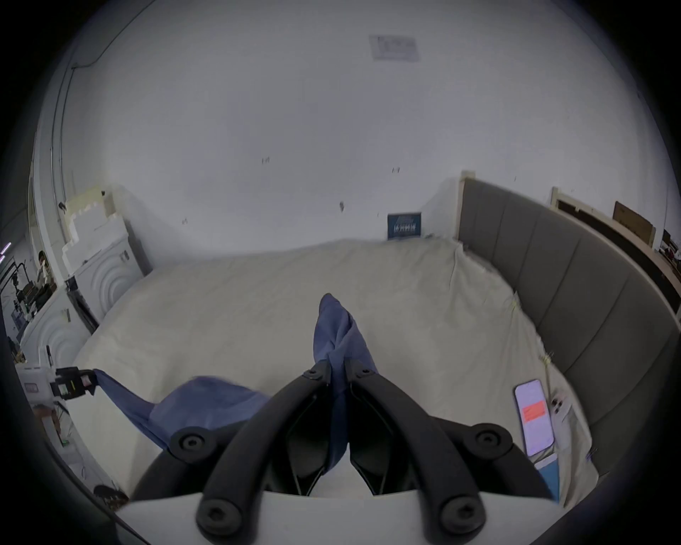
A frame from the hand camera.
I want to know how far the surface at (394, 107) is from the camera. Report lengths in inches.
~26.0 inches
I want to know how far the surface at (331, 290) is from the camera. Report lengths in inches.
~24.8 inches
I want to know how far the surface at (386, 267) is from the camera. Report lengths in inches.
~28.2 inches
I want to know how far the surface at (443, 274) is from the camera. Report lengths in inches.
~23.8 inches
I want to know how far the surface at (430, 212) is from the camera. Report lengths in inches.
~34.8 inches
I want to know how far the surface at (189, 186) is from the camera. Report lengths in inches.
~34.0 inches
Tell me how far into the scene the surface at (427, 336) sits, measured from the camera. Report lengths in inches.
~16.6 inches
